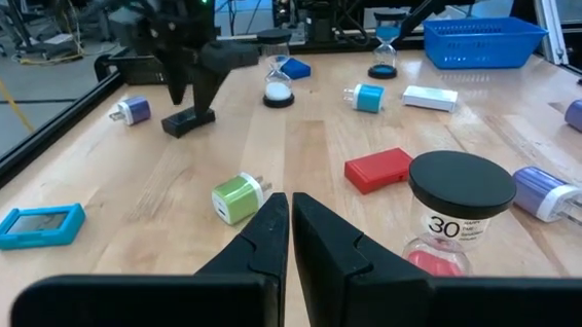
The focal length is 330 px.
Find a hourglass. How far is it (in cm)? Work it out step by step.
Location: (389, 17)
Edge pixels: (383, 78), (390, 10)
Span in pixels = √((390 - 383)² + (78 - 10)²) = 68 px
Actual span ≈ 9.9 cm
Depth = focal length × actual span / span in pixels = 330 × 9.9 / 68 = 48.0 cm
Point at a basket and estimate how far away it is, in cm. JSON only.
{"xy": [473, 43], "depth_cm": 50.0}
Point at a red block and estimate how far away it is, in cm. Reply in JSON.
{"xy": [379, 169], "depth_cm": 30.5}
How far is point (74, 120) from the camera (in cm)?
47.4
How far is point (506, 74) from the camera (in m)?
0.51
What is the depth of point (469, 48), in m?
0.51
